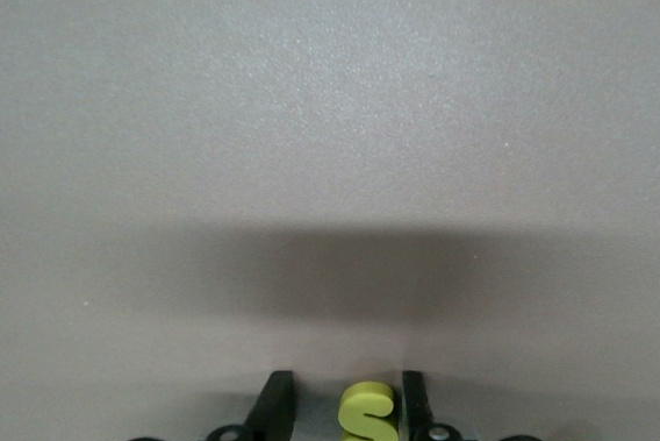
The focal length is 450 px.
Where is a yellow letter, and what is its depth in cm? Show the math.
Position in the image: (367, 420)
Opposite edges: (340, 423), (395, 419)
Apparent size = √((395 − 340)² + (423 − 419)²) = 55 px
Real size ≈ 1.9 cm
Distance = focal length × real size ÷ apparent size = 450 × 1.9 ÷ 55 = 15.5 cm
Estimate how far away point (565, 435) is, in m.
0.16
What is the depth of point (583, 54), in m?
0.14
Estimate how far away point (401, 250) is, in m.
0.15
